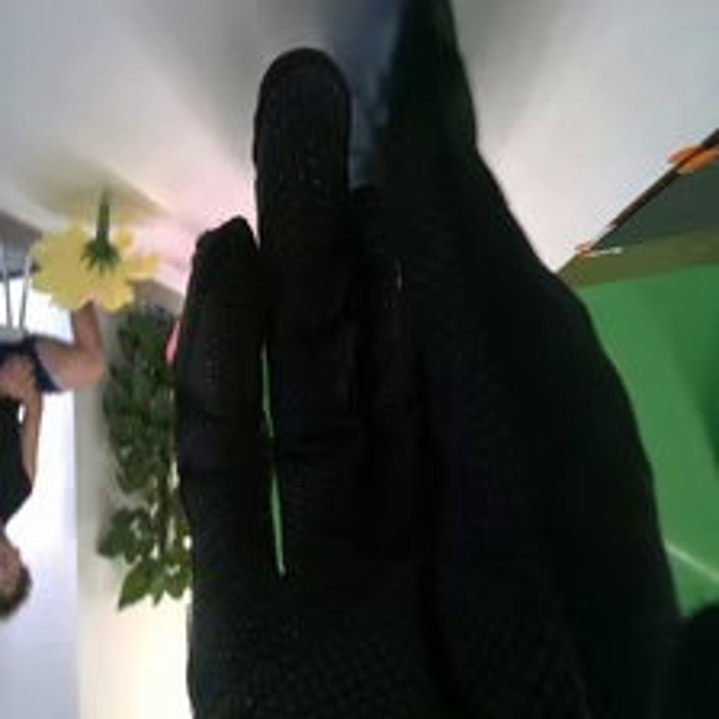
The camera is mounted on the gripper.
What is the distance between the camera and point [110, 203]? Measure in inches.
5.8 inches.

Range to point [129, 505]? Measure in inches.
104.9 inches.

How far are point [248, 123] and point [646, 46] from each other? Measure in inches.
5.1 inches.

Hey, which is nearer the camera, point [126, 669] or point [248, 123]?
Point [248, 123].

